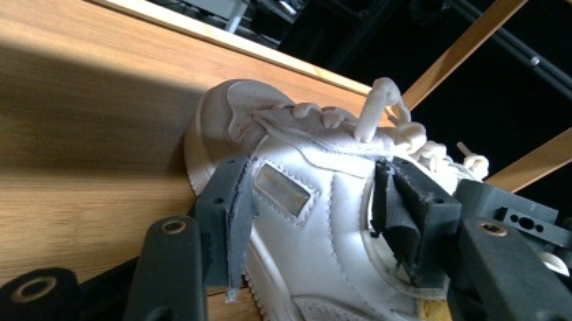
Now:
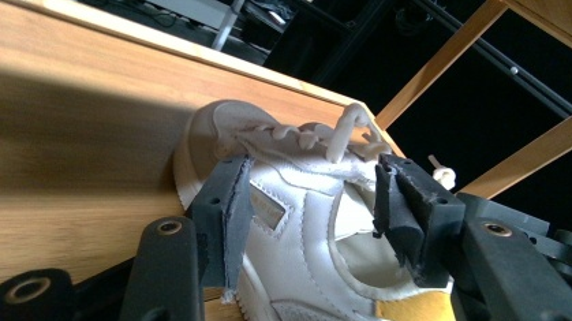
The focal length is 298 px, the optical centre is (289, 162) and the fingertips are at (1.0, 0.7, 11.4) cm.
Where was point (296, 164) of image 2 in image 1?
[321, 144]
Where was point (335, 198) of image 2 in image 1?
[366, 181]
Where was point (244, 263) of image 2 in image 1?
[261, 253]
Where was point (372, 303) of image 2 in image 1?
[414, 303]
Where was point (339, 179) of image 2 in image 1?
[370, 160]
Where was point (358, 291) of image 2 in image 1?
[397, 288]
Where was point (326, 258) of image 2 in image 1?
[359, 249]
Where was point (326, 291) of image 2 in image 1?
[359, 287]
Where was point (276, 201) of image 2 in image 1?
[299, 185]
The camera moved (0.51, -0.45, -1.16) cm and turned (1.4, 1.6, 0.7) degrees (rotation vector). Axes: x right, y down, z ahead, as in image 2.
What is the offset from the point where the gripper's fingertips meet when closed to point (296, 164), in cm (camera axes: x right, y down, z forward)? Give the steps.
Match in image 1: (321, 144)
Lens distortion: small
With the camera's turn undone = (321, 144) rotated by (-1.4, -1.6, -0.7) degrees = (312, 151)
Parallax in x = 312 - 296 = 16 px
Pixels from centre = 312 - 289 = 23 px
Depth = (focal length * move right - pixels from centre * move ahead) / parallax = (298 * 0.51 - 23 * (-1.16)) / 16 = (151.98 - (-26.68)) / 16 = 178.66 / 16 = 11.2 cm
Right of the camera = (x - centre x) * depth / focal length = (296 - 289) * 11.2 / 298 = 0.3 cm
Down from the camera = (y - centre y) * depth / focal length = (164 - 162) * 11.2 / 298 = 0.1 cm
From the fingertips = (right, down, depth) - fingertips = (0.3, 0.1, 11.2) - (1.0, 0.7, 11.4) = (-0.7, -0.6, -0.2) cm
Between the fingers? yes
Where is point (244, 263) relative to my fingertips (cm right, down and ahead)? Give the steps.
Match in image 1: (261, 253)
Lens distortion: small
With the camera's turn undone = (261, 253) rotated by (-1.4, -1.6, -0.7) degrees = (253, 262)
Parallax in x = 253 - 244 = 9 px, too small to triangulate
Depth ≈ 9.7 cm
Right of the camera = (x - centre x) * depth / focal length = (244 - 289) * 9.7 / 298 = -1.5 cm
Down from the camera = (y - centre y) * depth / focal length = (263 - 162) * 9.7 / 298 = 3.3 cm
From the fingertips = (right, down, depth) - fingertips = (-1.5, 3.3, 9.7) - (1.0, 0.7, 11.4) = (-2.5, 2.6, -1.7) cm
Between the fingers? no
